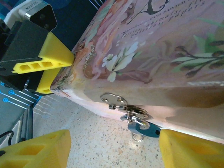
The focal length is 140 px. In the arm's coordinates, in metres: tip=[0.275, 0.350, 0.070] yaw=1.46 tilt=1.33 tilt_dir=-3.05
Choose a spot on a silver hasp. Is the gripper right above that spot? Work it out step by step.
Silver hasp: pixel (113, 100)
Spot straight below the gripper: (156, 158)
Error right in the image ≈ 0.010 m, ignoring height (the point only appears left of the landing spot because of the viewpoint)
Error up in the image ≈ 0.017 m
Image right, in the arm's axes = (cos(yaw), sin(yaw)) = (cos(1.46), sin(1.46)) = (0.111, 0.994)
Image up, in the arm's axes = (-sin(yaw), cos(yaw)) = (-0.994, 0.111)
Move = error right * image right + error up * image up = 0.010 * (0.111, 0.994) + 0.017 * (-0.994, 0.111) = (-0.016, 0.012) m
Target = tip + move = (0.275, 0.350) + (-0.016, 0.012) = (0.259, 0.362) m
Distance to move = sqrt((-0.016)^2 + 0.012^2) = 0.02000 m
Lined up (within 0.02 m)? 0.02000 >= 0.02, so no
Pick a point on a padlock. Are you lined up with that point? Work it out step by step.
Padlock: pixel (146, 129)
Spot straight below the gripper: (156, 158)
Error right in the image ≈ 0.011 m, ignoring height (the point only appears left of the landing spot because of the viewpoint)
Error up in the image ≈ 0.013 m
Image right, in the arm's axes = (cos(yaw), sin(yaw)) = (cos(1.46), sin(1.46)) = (0.111, 0.994)
Image up, in the arm's axes = (-sin(yaw), cos(yaw)) = (-0.994, 0.111)
Move = error right * image right + error up * image up = 0.011 * (0.111, 0.994) + 0.013 * (-0.994, 0.111) = (-0.012, 0.012) m
Target = tip + move = (0.275, 0.350) + (-0.012, 0.012) = (0.263, 0.362) m
Distance to move = sqrt((-0.012)^2 + 0.012^2) = 0.017 m
Lined up (within 0.02 m)? 0.017 < 0.02, so yes
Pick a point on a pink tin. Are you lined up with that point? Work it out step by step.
Pink tin: pixel (164, 45)
Spot straight below the gripper: (156, 158)
Error right in the image ≈ 0.055 m
Error up in the image ≈ 0.019 m
Image right, in the arm's axes = (cos(yaw), sin(yaw)) = (cos(1.46), sin(1.46)) = (0.111, 0.994)
Image up, in the arm's axes = (-sin(yaw), cos(yaw)) = (-0.994, 0.111)
Move = error right * image right + error up * image up = 0.055 * (0.111, 0.994) + 0.019 * (-0.994, 0.111) = (-0.013, 0.057) m
Target = tip + move = (0.275, 0.350) + (-0.013, 0.057) = (0.262, 0.407) m
Distance to move = sqrt((-0.013)^2 + 0.057^2) = 0.058 m
Lined up (within 0.02 m)? 0.058 >= 0.02, so no
